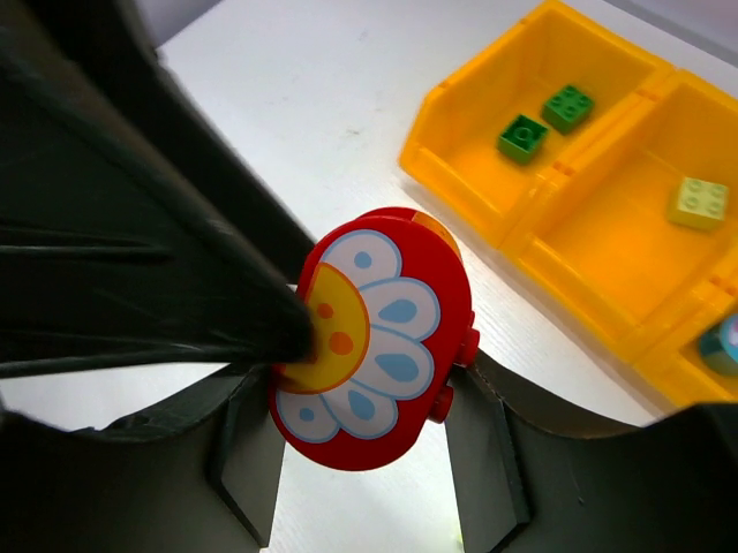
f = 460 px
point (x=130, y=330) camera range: 0.091 metres
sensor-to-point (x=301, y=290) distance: 0.103 metres
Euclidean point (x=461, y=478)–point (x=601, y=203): 0.338 metres
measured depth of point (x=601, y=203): 0.377 metres
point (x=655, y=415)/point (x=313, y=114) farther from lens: point (x=313, y=114)
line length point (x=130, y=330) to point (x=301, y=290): 0.036 metres
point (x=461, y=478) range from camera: 0.109 metres
